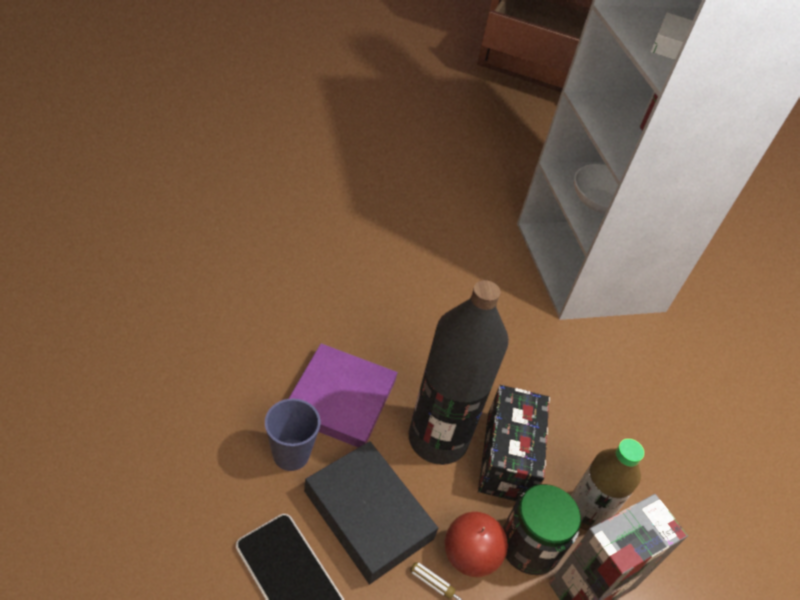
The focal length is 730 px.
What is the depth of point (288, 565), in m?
0.876
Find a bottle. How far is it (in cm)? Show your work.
Position in the image: (608, 483)
Edges: (588, 469), (626, 498)
Apparent size = sqrt((626 - 588)^2 + (498 - 469)^2) = 48 px
Physical size: about 5.6 cm
Distance = focal length * physical size / apparent size = 730 * 5.6 / 48 = 85.2 cm
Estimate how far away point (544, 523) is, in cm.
86.1
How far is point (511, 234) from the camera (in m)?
1.348
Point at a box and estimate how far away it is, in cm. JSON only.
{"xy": [619, 553], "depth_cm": 78.0}
